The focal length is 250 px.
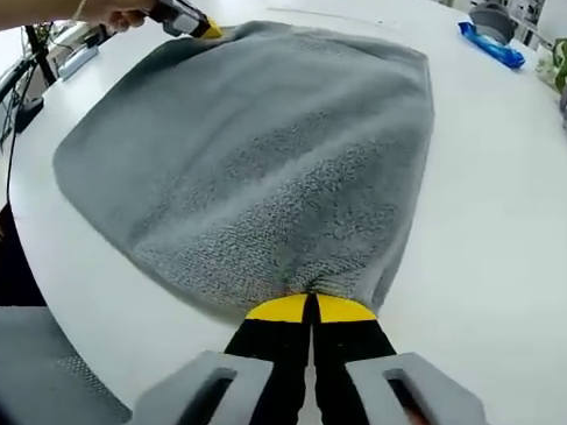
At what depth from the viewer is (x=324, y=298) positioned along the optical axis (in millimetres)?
101

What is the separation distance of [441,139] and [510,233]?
10.2 centimetres

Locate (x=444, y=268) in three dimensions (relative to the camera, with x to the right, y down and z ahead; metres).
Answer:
(0.098, 0.037, 0.126)

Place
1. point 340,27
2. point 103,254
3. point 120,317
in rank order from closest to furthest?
point 120,317, point 103,254, point 340,27

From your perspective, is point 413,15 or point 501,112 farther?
point 413,15

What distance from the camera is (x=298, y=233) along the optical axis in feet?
0.40

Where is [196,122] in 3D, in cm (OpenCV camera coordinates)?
(-7.1, -7.0, 17.8)

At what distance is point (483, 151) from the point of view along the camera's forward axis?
0.17 m

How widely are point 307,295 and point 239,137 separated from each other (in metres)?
0.11

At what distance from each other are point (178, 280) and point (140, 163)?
9.9 cm

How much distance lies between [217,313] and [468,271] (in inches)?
6.10

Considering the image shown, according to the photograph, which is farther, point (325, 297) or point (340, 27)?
point (340, 27)

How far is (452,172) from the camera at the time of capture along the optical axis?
0.16 metres

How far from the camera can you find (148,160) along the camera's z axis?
165 millimetres

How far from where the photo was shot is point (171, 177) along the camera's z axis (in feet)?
0.51

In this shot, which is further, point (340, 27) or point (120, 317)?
point (340, 27)

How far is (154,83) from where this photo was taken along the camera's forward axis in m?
0.21

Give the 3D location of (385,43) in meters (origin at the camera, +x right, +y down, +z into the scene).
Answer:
(0.127, -0.211, 0.236)

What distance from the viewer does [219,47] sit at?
236 millimetres

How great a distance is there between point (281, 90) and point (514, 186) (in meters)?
0.23

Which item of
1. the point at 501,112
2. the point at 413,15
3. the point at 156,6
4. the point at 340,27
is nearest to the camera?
the point at 156,6

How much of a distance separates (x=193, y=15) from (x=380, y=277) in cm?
32.1

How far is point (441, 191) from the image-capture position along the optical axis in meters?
0.15
